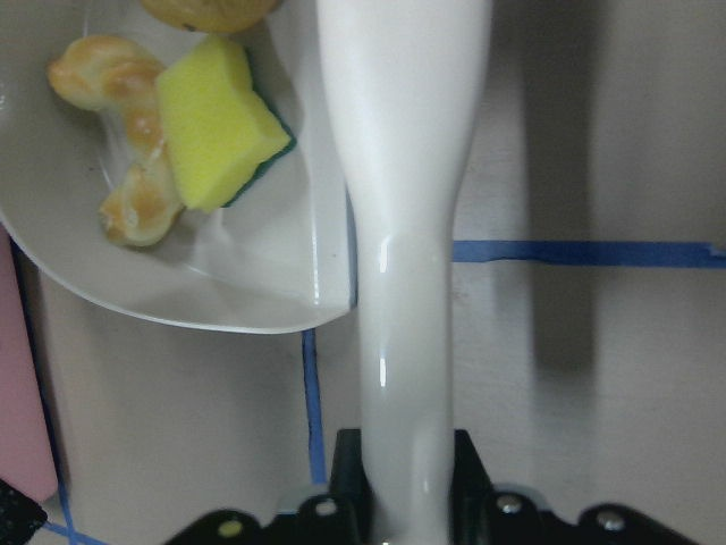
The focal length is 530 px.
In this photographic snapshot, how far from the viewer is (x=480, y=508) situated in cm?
11.7

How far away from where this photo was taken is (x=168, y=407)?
0.335 m

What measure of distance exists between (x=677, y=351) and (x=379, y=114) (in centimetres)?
15.7

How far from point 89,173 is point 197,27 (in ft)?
0.348

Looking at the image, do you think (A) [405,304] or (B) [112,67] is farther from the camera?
(B) [112,67]

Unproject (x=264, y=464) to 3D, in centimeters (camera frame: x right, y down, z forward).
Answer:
(-5.9, 11.2, 31.1)

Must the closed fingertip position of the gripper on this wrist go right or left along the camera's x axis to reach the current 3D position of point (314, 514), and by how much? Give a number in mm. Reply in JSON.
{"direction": "left", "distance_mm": 23}

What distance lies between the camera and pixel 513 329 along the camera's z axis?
22.9 cm

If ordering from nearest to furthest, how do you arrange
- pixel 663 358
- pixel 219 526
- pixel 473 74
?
pixel 219 526, pixel 473 74, pixel 663 358

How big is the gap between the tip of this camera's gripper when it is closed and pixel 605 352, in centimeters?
10.5

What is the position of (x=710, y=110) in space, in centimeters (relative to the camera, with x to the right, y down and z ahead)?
(12.0, -5.7, 18.1)

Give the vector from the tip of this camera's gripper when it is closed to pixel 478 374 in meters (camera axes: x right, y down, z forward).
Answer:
(0.040, -0.012, 0.080)

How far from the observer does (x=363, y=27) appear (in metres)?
0.121

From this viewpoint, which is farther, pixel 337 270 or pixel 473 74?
pixel 337 270

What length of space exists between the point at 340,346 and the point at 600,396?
0.400 feet

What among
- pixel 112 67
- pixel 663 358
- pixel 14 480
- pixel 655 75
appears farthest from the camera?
pixel 14 480

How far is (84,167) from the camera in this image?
28.6cm

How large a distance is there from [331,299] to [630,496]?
0.158m

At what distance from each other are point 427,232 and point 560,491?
0.556ft

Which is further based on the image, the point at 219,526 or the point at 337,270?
the point at 337,270

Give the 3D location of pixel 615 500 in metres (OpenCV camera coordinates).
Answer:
(0.108, 0.097, 0.226)

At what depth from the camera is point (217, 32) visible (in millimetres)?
239

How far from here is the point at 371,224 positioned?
130mm

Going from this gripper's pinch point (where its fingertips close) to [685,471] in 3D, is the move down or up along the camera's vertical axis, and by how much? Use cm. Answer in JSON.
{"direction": "down", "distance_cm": 2.2}

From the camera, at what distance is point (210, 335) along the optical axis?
0.306 m

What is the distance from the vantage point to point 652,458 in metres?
0.216

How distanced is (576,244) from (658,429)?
0.082 m
